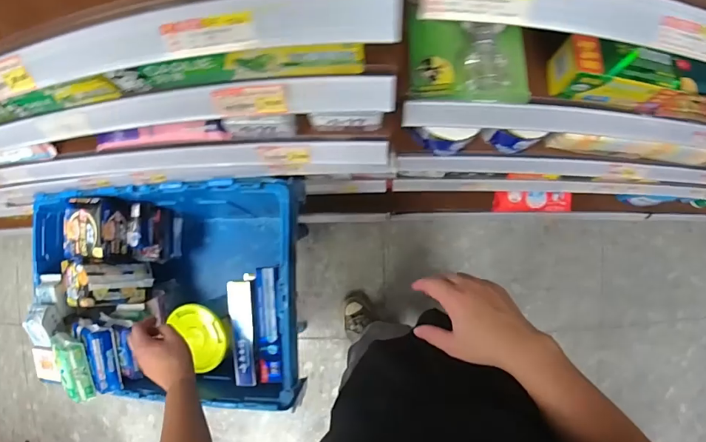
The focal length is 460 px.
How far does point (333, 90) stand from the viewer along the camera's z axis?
1.335ft

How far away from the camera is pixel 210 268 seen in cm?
109.0

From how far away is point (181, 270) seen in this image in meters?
1.098

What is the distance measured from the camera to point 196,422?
569 mm

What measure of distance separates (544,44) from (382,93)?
0.743ft

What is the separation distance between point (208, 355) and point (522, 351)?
641mm

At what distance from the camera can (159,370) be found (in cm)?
62.4

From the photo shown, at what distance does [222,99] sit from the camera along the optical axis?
0.415 meters

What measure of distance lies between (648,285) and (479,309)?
4.913ft

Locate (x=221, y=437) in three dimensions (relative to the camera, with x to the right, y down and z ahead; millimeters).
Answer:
(-533, 851, 1612)

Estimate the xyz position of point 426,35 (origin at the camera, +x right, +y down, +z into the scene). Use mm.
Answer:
(79, -204, 464)

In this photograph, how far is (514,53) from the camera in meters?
0.448

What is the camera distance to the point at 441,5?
241 mm

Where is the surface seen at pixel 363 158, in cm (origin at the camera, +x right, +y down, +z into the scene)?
(2.2, -13.2, 95.8)

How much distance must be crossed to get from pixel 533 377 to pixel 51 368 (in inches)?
35.30

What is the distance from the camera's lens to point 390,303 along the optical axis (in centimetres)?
161.9
